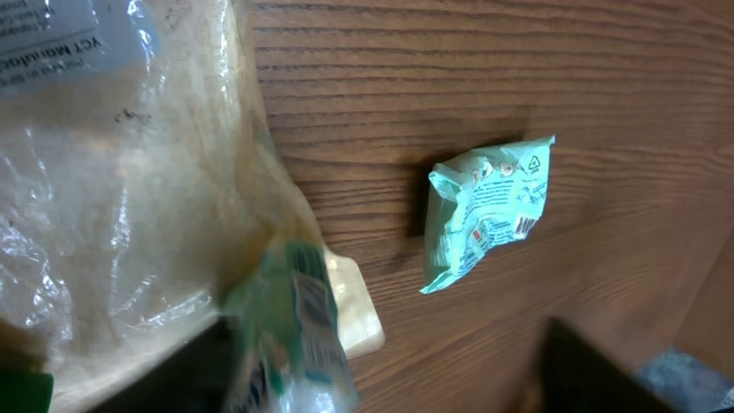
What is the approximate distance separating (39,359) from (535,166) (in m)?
0.275

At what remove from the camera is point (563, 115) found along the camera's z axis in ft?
0.931

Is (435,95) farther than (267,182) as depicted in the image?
Yes

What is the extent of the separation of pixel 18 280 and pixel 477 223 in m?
0.221

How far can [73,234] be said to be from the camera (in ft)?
0.472

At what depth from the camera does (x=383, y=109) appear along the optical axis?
199 millimetres

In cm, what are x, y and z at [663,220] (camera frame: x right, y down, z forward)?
(38.0, 1.7, 47.6)

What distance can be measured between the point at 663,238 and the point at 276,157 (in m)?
0.551

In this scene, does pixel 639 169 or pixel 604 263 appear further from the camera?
pixel 604 263

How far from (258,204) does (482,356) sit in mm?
288

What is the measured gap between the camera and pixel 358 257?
23.0cm

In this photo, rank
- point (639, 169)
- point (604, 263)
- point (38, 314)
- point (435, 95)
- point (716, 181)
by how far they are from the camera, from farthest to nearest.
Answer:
point (716, 181)
point (604, 263)
point (639, 169)
point (435, 95)
point (38, 314)

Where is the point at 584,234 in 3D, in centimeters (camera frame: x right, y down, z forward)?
(21.8, 2.7, 37.6)

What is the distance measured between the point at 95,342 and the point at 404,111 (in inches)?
7.28

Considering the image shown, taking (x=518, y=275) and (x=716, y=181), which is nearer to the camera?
(x=518, y=275)

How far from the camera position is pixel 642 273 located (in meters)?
0.509

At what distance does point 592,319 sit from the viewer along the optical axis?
47.6 cm

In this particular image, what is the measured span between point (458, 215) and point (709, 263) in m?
0.746

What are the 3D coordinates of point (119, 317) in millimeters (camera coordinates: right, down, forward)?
(-111, 49, 164)

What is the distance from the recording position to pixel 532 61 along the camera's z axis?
24.4cm

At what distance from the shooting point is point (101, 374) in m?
0.164

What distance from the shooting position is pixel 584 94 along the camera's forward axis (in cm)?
28.7

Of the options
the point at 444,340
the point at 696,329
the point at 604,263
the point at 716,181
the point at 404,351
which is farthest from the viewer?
the point at 696,329
